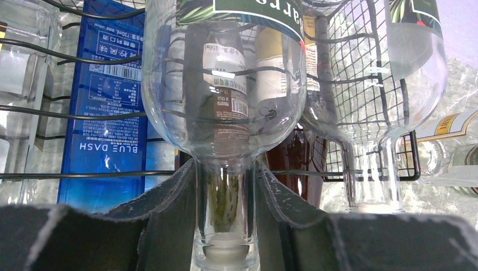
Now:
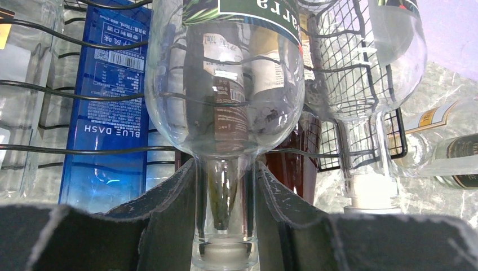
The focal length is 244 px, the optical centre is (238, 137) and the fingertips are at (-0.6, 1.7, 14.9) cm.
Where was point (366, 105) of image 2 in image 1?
[377, 130]
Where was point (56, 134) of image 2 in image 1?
[56, 144]
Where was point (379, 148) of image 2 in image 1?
[388, 169]
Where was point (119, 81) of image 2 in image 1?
[116, 94]
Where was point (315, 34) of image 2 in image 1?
[323, 37]
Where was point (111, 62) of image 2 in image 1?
[107, 74]
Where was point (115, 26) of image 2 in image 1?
[111, 35]
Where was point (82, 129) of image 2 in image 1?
[77, 146]
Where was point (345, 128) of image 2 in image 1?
[353, 151]
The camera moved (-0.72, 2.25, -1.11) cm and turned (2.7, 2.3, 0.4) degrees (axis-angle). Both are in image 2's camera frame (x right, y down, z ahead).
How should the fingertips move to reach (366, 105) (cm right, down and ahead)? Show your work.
Same point in image 1: (377, 130)
Lens distortion: small
Without the rotation = (377, 130) rotated by (-2.7, -2.3, -0.4) degrees = (364, 141)
Parallax in y = 141 - 105 = 36 px
Pixels from centre = 141 - 137 = 4 px
Depth = (focal length × move down - pixels from centre × move ahead) / parallax = (244 × 2.25 - 4 × (-1.11)) / 36 = (549 - (-4.44)) / 36 = 553.44 / 36 = 15.4 cm
Right of the camera = (x - centre x) × depth / focal length = (366 - 238) × 15.4 / 244 = 8.1 cm
Down from the camera = (y - centre y) × depth / focal length = (105 - 137) × 15.4 / 244 = -2.0 cm
Offset = (right, down, depth) - fingertips = (8.1, -2.0, 15.4) - (-0.6, 1.7, 14.9) = (8.7, -3.7, 0.5) cm
Between the fingers? no
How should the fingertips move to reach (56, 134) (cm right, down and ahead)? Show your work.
Same point in image 1: (56, 144)
Lens distortion: small
Without the rotation = (56, 144) rotated by (-2.7, -2.3, -0.4) degrees = (40, 157)
Parallax in y = 157 - 134 = 23 px
Pixels from centre = 157 - 137 = 20 px
Depth = (focal length × move down - pixels from centre × move ahead) / parallax = (244 × 2.25 - 20 × (-1.11)) / 23 = (549 - (-22.2)) / 23 = 571.2 / 23 = 24.8 cm
Right of the camera ≈ -18.8 cm
Down from the camera ≈ -0.2 cm
Offset = (right, down, depth) - fingertips = (-18.8, -0.2, 24.8) - (-0.6, 1.7, 14.9) = (-18.2, -1.9, 9.9) cm
Between the fingers? no
